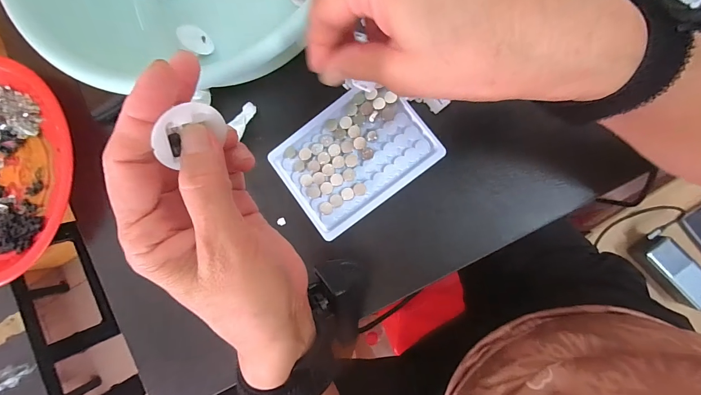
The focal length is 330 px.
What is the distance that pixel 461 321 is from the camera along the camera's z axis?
19.44 inches

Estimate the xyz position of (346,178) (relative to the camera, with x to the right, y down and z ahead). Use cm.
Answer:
(-0.3, -1.7, 29.0)

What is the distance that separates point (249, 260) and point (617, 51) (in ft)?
0.555

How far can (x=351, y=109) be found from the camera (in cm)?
29.2

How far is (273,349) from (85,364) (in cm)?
47.3

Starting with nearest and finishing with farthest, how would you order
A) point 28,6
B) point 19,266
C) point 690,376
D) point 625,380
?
point 690,376, point 625,380, point 28,6, point 19,266

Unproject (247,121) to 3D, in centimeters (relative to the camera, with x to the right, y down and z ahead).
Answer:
(-9.5, -7.1, 30.2)

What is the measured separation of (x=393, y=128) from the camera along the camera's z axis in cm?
29.1

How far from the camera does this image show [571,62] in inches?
4.77

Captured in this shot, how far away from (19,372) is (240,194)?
1.156 feet

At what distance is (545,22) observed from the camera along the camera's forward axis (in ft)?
0.389

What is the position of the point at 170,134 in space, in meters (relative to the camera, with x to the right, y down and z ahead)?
(-0.079, -0.028, 0.144)

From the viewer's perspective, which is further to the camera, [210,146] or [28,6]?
[28,6]

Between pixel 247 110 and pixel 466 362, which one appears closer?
pixel 247 110

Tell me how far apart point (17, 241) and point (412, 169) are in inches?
15.79

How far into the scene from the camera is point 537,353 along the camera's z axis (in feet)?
0.971

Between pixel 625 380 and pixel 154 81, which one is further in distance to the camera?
pixel 625 380

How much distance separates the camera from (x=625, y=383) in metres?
0.216

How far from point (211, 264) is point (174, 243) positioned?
2.4 centimetres

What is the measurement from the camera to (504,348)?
32.7 centimetres

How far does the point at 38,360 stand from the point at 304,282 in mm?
343

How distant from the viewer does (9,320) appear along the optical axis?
0.334 meters

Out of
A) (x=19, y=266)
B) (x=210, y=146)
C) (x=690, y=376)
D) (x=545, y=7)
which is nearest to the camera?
(x=545, y=7)
